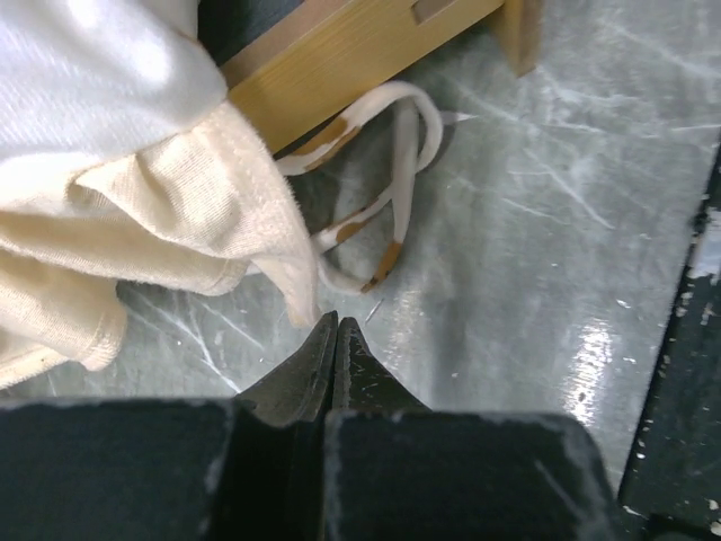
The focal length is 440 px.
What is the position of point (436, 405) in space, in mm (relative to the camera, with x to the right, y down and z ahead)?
(39, 66, 219)

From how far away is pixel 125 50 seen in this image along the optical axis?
0.101 m

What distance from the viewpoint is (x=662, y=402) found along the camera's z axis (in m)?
0.187

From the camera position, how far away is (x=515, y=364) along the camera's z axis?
20.7cm

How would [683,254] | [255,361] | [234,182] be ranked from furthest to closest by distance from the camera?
[255,361]
[683,254]
[234,182]

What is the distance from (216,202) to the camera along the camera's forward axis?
12.5cm

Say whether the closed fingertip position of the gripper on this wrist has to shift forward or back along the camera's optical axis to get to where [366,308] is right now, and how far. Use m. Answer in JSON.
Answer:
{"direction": "forward", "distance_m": 0.081}

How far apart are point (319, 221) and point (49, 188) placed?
139 millimetres

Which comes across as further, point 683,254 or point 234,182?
point 683,254

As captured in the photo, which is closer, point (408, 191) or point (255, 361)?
point (408, 191)

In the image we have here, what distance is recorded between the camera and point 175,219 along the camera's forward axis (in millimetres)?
123

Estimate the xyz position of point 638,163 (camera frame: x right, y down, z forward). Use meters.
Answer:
(0.122, -0.048, 0.190)

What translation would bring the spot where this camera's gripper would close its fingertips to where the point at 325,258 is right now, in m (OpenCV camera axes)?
(-0.012, -0.026, 0.088)

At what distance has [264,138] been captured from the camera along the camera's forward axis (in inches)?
6.92

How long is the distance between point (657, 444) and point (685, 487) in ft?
0.064

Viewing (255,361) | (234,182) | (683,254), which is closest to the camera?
(234,182)

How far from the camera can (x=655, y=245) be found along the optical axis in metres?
0.188

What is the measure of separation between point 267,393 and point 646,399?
181 millimetres

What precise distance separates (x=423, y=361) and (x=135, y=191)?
15.4 cm

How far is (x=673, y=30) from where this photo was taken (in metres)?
0.186

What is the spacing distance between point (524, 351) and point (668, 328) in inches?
2.35

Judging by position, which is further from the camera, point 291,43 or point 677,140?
point 677,140

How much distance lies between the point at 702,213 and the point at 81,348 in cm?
25.9

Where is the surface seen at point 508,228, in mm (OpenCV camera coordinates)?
(71, -21, 208)

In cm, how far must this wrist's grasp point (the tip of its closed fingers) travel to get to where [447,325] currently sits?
8.4

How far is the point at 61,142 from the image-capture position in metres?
0.105

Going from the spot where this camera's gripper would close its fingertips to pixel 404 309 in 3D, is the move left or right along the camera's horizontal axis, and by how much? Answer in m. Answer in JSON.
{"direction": "right", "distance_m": 0.029}
